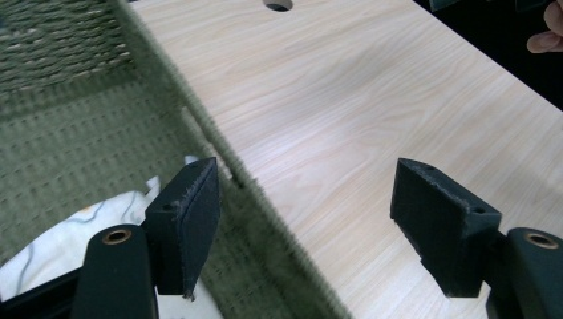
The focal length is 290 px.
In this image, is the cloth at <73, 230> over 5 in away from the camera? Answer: yes
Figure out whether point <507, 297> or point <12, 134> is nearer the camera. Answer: point <507, 297>
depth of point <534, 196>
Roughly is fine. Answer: around 14 in
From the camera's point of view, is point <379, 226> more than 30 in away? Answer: no
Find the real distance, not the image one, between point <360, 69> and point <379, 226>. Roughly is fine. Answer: around 9 in
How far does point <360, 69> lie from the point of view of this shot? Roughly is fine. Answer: around 16 in
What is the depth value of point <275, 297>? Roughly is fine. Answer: around 9 in
